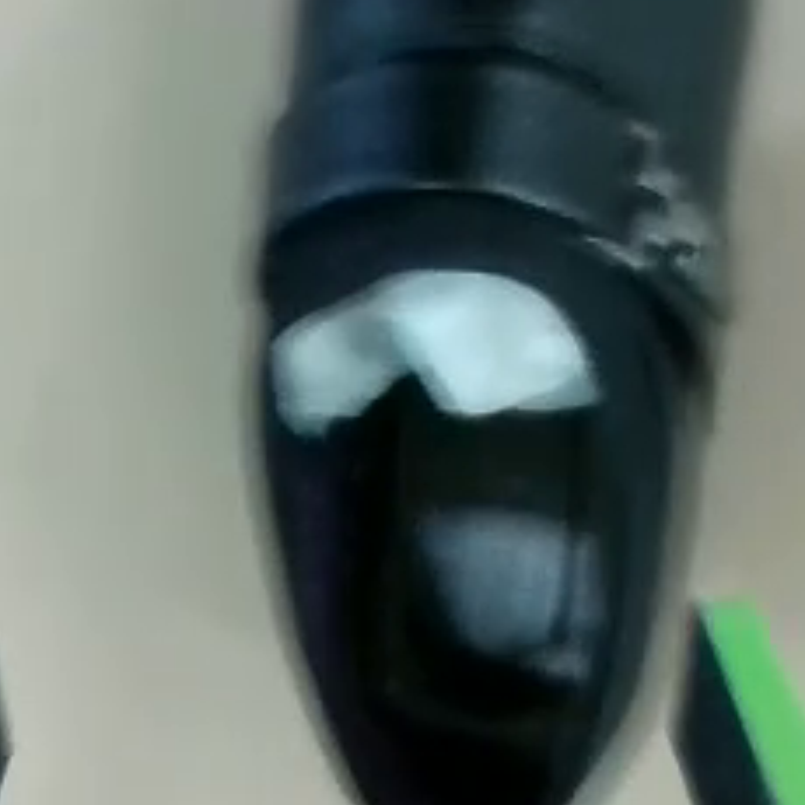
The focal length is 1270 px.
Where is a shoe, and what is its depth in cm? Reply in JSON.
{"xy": [498, 113], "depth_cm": 18.6}
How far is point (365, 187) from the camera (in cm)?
18.8
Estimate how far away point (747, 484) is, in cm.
26.9
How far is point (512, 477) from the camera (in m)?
0.19
